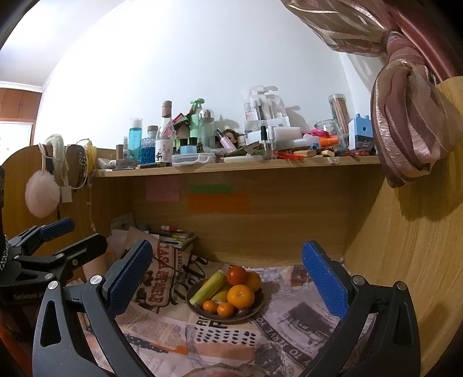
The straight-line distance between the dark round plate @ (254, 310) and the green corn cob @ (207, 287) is 12.4 centimeters.
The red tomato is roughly 4.9 centimeters across.
